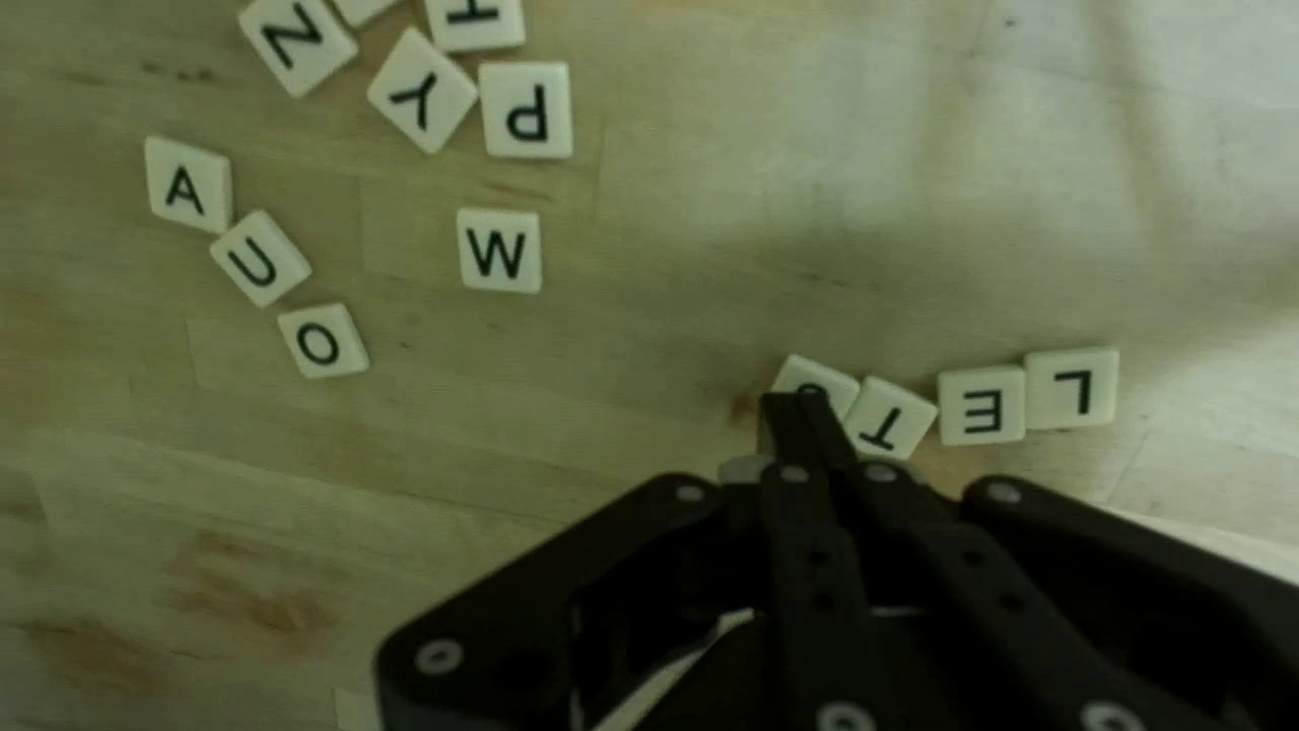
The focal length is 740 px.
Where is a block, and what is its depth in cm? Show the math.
Position in the image: (421, 94)
Edges: (393, 124), (450, 59)
Size in pixels = √((450 − 393)² + (124 − 59)²) = 86 px
True size ≈ 1.9 cm
Depth = focal length × true size ÷ size in pixels = 740 × 1.9 ÷ 86 = 16.3 cm
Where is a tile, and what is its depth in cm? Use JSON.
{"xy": [259, 257], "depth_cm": 18.2}
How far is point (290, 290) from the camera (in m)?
0.190
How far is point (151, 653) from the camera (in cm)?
27.3
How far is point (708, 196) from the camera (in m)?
0.162
